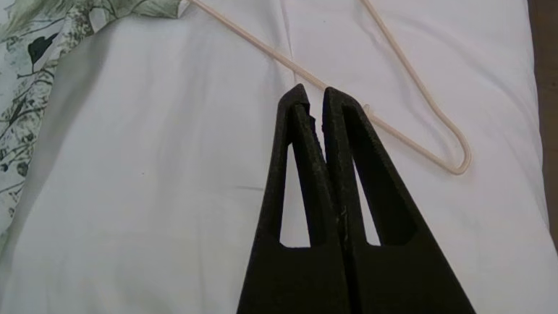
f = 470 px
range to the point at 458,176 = 10.7 in
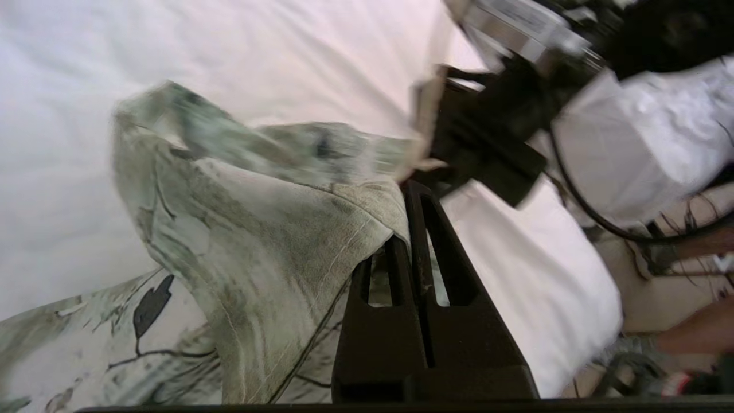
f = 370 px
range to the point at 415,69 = 20.0 in
